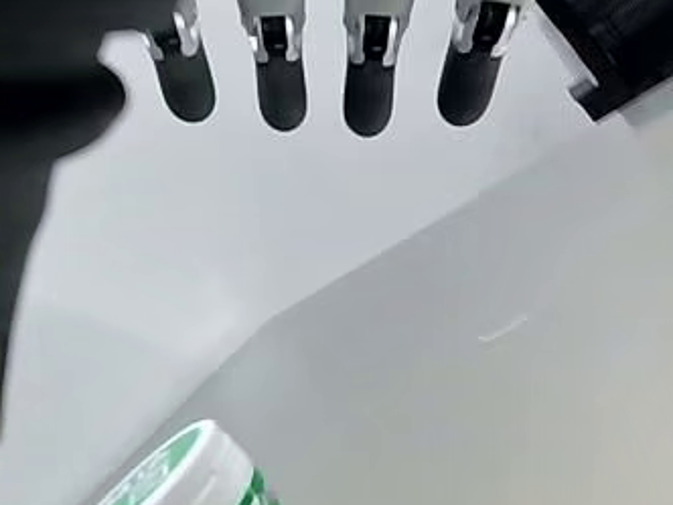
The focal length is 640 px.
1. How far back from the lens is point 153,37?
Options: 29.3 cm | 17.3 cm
17.3 cm
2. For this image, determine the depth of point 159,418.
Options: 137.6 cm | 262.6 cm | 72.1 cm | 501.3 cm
72.1 cm
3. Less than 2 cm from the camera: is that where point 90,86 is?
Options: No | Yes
No
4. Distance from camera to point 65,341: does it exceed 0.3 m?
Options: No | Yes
Yes
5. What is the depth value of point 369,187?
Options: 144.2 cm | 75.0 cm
75.0 cm
